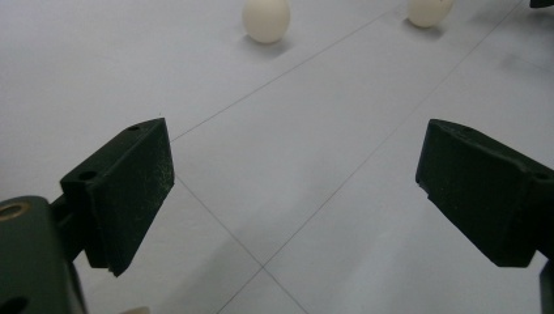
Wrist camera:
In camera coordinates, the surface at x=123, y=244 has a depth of 7.0 cm.
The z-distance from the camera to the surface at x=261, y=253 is 13.7 cm.
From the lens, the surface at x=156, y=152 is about 8.7 cm away.
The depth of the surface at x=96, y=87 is 19.4 cm.
